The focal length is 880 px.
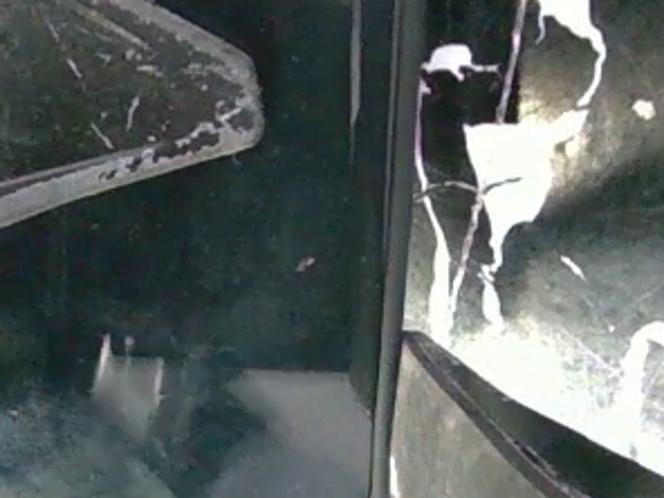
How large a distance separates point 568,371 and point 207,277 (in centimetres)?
6.7

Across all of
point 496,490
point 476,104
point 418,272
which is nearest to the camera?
point 496,490

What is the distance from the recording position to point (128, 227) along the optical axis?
127mm

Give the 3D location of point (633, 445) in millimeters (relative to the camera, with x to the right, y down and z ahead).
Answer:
(51, 33, 160)

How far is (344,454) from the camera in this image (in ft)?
0.485

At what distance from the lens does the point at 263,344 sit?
0.451 ft

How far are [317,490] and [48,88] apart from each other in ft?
0.270

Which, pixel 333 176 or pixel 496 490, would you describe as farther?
pixel 333 176

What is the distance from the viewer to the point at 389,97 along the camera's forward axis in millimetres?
125

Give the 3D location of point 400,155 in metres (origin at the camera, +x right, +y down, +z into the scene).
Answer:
(0.009, -0.013, 0.129)

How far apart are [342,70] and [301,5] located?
1.1cm

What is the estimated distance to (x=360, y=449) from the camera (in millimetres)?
148

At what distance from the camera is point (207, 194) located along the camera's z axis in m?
0.126

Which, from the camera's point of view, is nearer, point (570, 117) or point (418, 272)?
point (570, 117)

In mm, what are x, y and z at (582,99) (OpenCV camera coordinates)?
(35, -21, 132)

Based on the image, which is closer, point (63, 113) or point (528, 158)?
point (63, 113)

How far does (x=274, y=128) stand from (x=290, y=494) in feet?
0.210

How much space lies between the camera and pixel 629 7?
4.81 inches

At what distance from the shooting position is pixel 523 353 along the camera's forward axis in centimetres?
16.2

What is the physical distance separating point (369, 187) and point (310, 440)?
44 millimetres

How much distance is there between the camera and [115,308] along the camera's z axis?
13.2 cm

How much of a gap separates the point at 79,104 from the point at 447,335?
0.088 m

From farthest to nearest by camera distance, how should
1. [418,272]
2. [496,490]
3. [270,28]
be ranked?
[418,272] > [270,28] > [496,490]
